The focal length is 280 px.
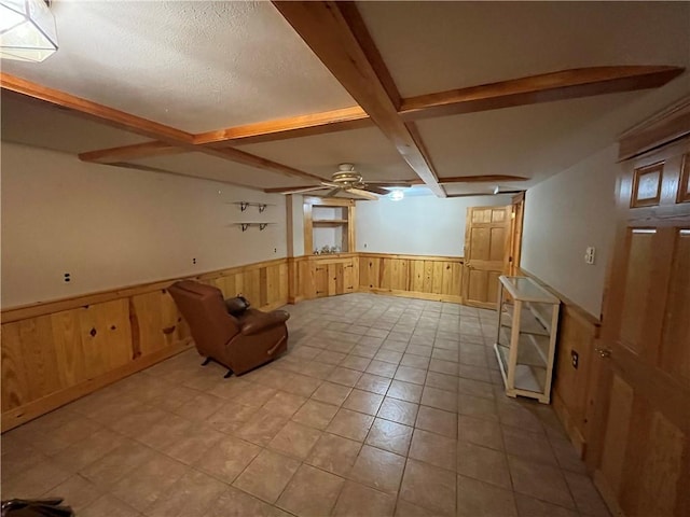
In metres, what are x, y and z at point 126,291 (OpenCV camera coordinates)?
(-2.24, 0.34, 2.87)

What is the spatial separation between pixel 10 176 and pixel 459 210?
592cm

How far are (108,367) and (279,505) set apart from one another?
7.49ft

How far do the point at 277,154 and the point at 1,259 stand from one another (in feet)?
7.23

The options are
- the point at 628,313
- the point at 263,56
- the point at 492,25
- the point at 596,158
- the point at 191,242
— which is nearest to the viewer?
the point at 492,25

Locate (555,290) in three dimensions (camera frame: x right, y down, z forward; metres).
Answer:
(1.98, 0.30, 2.63)

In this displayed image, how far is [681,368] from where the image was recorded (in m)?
1.13

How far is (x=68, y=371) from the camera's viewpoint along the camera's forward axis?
244 centimetres

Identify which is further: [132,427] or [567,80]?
[132,427]

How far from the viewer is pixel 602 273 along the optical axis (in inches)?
72.0

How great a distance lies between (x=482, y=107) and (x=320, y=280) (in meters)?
4.98

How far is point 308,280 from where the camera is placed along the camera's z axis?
19.1 feet

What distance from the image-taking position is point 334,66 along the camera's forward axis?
952 mm

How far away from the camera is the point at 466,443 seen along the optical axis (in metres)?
2.02

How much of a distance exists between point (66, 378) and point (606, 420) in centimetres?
403

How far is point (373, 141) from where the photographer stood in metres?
2.04

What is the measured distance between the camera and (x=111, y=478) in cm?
171

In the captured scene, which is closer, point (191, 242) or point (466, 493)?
point (466, 493)

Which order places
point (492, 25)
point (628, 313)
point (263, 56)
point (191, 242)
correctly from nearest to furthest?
1. point (492, 25)
2. point (263, 56)
3. point (628, 313)
4. point (191, 242)

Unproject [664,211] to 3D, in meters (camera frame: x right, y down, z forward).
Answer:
(1.47, -0.22, 1.29)

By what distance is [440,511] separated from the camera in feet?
5.03

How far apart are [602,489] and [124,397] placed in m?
3.58

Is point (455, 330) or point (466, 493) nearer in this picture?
point (466, 493)
